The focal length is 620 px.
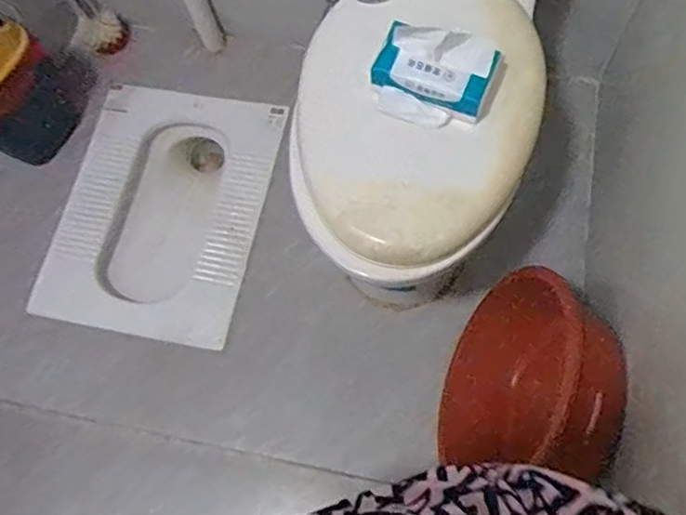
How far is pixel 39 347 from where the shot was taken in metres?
1.291

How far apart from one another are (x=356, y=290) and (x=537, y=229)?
43.2cm

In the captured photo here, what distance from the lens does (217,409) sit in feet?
4.168

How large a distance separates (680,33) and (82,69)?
135.3cm

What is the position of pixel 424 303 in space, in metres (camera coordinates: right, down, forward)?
(0.163, 0.092, 1.242)

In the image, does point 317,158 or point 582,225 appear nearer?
point 317,158

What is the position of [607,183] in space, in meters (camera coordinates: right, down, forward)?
(0.554, -0.155, 1.297)

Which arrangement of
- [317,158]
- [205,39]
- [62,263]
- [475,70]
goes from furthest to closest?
[205,39] → [62,263] → [317,158] → [475,70]

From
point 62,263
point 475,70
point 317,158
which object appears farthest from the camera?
point 62,263

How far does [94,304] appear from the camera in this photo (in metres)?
1.327

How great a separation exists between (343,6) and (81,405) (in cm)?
94.6

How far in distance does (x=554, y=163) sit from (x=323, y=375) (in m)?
0.675

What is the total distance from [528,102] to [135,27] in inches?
44.21

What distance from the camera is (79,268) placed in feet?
4.595

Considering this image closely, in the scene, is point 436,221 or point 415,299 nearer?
point 436,221

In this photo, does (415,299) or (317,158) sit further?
(415,299)

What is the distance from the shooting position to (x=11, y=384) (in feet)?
4.303

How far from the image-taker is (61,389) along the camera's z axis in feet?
4.253

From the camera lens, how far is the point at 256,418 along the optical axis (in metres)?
1.265

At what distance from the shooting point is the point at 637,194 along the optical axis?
4.139 ft

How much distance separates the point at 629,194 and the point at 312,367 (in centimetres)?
74.2

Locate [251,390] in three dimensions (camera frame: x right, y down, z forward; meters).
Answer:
(-0.188, 0.273, 1.268)

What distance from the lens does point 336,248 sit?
87.7 cm
